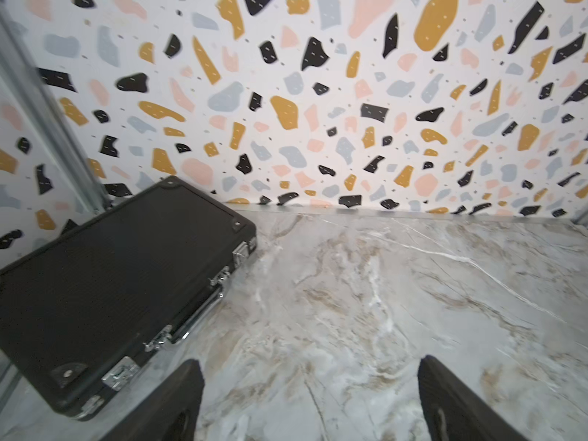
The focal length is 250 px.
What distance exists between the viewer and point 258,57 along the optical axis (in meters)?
0.381

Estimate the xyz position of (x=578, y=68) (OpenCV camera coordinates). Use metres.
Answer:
(0.492, -0.245, 0.403)

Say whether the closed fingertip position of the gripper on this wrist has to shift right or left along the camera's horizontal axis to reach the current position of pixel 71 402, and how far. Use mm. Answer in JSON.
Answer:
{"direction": "left", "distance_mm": 221}

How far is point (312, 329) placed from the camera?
1.216ft

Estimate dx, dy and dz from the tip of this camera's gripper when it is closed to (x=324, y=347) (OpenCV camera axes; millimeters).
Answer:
(39, 122, 261)

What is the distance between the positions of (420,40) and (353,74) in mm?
106

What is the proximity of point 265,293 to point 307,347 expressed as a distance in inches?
4.07

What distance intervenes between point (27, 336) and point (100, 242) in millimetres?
124

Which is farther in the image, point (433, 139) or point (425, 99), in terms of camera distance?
point (433, 139)

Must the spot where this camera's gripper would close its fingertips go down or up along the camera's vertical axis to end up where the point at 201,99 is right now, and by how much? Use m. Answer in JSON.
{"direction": "up", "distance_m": 0.235}

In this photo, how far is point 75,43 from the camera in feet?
1.188

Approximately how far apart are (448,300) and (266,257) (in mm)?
335

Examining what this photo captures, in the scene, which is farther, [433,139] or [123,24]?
[433,139]

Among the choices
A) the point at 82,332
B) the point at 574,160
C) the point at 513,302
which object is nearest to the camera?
the point at 82,332

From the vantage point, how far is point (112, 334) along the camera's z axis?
0.288m

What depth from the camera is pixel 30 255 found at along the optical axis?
1.135 ft

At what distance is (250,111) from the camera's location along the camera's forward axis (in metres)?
0.434

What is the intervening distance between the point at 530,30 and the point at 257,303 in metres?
0.580

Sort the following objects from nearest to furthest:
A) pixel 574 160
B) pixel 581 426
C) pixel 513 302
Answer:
pixel 581 426, pixel 513 302, pixel 574 160

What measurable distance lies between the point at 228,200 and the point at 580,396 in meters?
0.679

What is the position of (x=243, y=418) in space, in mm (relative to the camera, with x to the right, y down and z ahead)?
(-60, 223, 294)

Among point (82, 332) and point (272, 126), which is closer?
point (82, 332)

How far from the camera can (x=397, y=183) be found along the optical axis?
556 millimetres

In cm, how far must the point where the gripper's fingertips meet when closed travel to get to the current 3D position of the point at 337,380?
28.3

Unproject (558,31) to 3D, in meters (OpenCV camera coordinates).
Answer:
(0.413, -0.275, 0.368)

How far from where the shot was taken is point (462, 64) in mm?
397

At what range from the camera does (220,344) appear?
1.145ft
